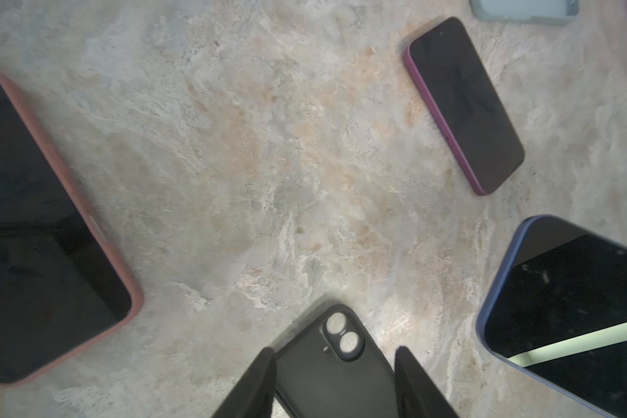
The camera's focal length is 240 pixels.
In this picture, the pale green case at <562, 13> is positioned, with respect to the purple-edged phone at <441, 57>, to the right.
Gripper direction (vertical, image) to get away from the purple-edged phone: down.
